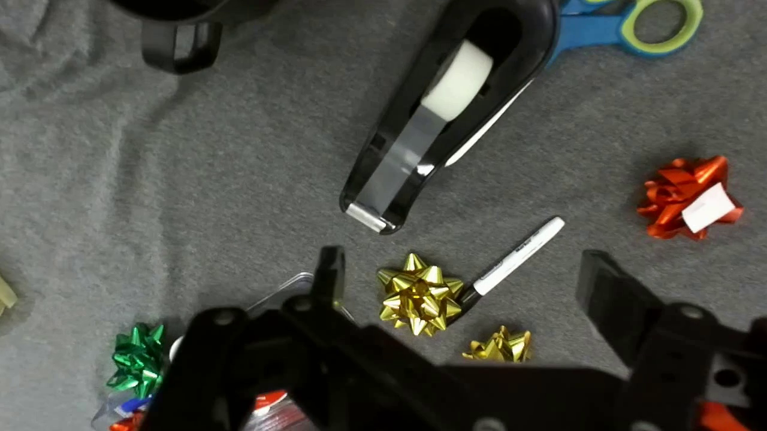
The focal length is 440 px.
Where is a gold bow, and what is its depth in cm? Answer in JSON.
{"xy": [422, 292], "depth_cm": 34.8}
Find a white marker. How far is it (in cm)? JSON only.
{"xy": [541, 237], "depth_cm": 33.9}
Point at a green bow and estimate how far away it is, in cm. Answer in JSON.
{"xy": [136, 357], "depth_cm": 37.3}
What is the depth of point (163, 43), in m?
0.207
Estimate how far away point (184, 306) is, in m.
0.383
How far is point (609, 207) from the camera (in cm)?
33.6
